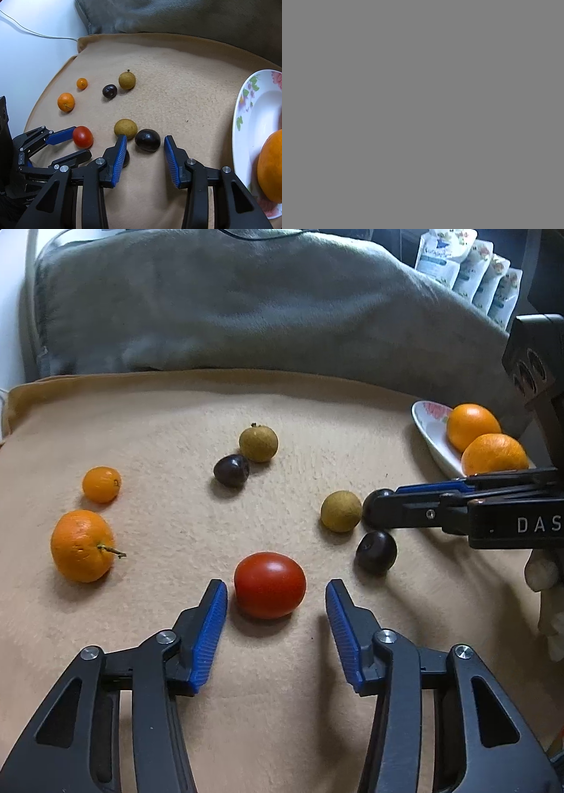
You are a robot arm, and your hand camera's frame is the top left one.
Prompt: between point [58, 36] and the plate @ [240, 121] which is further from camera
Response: point [58, 36]

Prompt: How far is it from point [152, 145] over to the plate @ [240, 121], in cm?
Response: 9.1

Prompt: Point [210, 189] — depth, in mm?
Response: 91

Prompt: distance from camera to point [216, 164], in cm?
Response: 9.9

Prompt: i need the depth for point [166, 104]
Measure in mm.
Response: 150

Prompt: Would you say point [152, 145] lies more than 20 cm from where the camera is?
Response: No.

